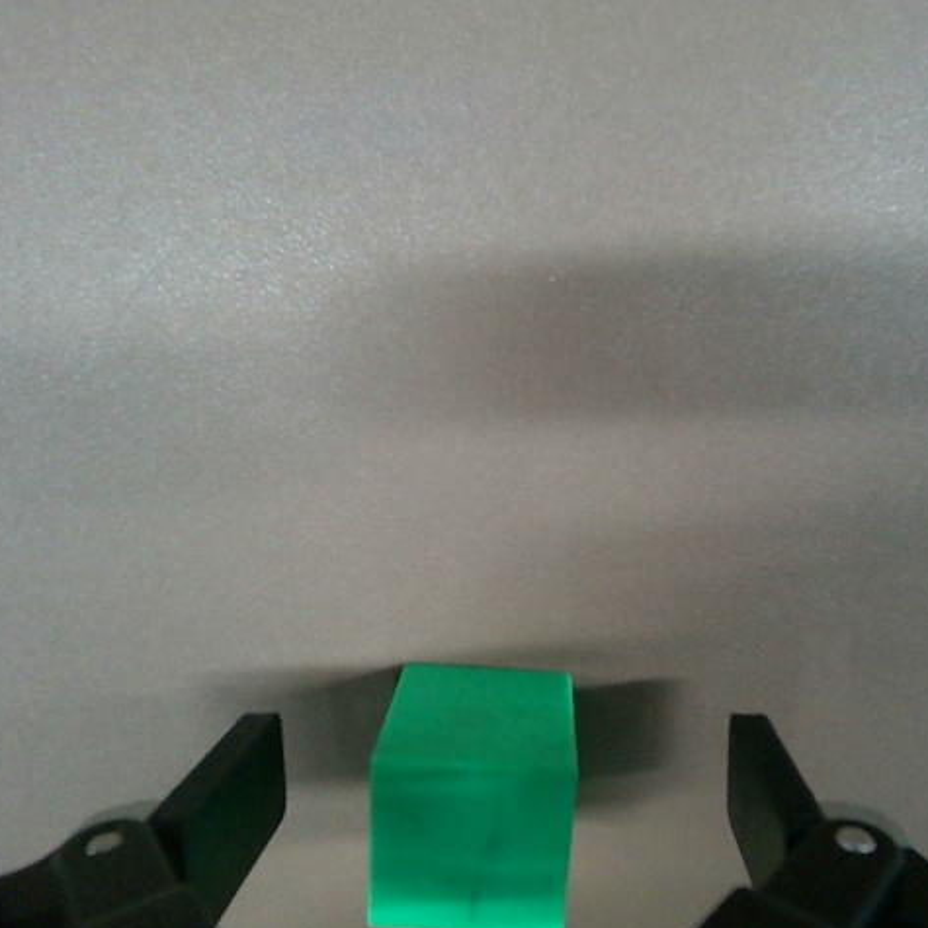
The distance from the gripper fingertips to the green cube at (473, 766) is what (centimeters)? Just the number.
4.2
